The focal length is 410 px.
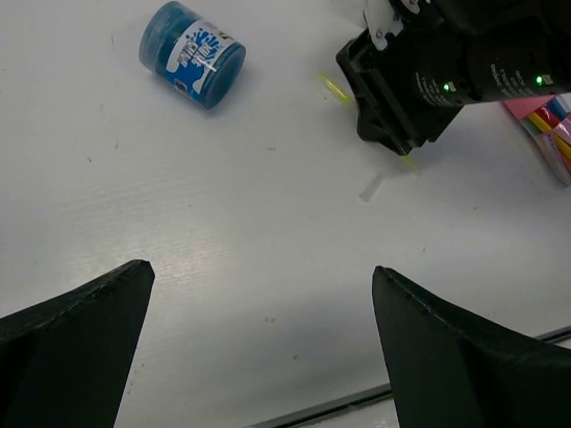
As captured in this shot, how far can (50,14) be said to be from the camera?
38.5 centimetres

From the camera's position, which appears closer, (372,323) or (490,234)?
(372,323)

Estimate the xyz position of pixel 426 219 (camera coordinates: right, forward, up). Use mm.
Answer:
(139, 407, -5)

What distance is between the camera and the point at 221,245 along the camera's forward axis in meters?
0.37

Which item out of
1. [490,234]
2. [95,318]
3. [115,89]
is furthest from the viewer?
[490,234]

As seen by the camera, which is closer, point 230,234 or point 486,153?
point 230,234

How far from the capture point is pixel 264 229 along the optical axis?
0.38m

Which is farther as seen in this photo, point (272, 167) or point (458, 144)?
point (458, 144)

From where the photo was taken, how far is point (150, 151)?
1.236 feet

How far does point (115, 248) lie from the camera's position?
14.03 inches

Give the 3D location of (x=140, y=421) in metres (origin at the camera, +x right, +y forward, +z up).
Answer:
(-0.123, 0.335, -0.175)

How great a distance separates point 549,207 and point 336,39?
28.3cm

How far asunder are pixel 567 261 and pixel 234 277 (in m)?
0.34

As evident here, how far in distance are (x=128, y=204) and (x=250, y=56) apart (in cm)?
18.7

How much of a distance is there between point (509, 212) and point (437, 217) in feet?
0.26

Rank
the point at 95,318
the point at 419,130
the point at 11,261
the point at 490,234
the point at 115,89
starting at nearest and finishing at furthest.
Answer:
the point at 95,318 < the point at 419,130 < the point at 11,261 < the point at 115,89 < the point at 490,234

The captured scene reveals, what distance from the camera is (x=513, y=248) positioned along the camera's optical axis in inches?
16.33

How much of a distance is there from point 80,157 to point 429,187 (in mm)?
334

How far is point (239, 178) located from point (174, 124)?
0.08m

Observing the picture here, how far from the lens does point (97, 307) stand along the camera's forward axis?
0.345ft

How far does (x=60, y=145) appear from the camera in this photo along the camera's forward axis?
365mm

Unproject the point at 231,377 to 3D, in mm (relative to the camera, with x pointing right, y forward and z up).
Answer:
(-47, 352, -143)

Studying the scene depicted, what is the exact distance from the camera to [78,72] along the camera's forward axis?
1.245 ft
